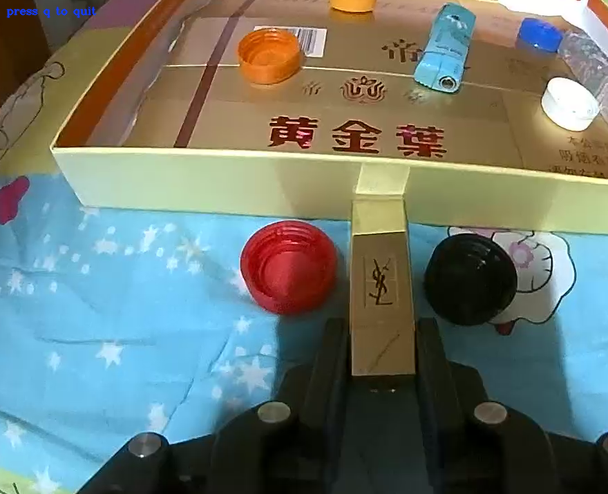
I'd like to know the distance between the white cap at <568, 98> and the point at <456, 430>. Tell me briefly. They're about 18.0 centimeters apart.
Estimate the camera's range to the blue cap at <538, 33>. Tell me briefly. I'd say 21.4 centimeters.
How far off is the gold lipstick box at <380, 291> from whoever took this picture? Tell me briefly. The camera is 11.8 centimeters from the gold lipstick box at <380, 291>.
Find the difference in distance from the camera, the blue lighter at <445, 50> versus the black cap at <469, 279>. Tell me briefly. Estimated 6.0 centimeters.
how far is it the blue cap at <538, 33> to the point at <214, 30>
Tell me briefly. I'd say 20.1 centimeters.
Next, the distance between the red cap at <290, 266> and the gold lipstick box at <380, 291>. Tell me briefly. About 3.1 centimeters.
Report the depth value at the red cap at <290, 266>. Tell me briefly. I'd say 13.4 centimeters.
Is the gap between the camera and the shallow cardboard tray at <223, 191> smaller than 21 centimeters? Yes
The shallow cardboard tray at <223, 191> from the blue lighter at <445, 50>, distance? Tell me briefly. Looks like 13.2 centimeters.
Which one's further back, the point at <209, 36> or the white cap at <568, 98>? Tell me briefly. The farther one is the point at <209, 36>.
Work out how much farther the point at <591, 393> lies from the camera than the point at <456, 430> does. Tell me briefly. Something like 3.6 centimeters.
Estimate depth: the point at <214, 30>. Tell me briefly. It's about 21.6 centimeters away.
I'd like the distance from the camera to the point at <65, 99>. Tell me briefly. The depth is 19.7 centimeters.
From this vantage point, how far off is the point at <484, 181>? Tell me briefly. Close to 12.4 centimeters.
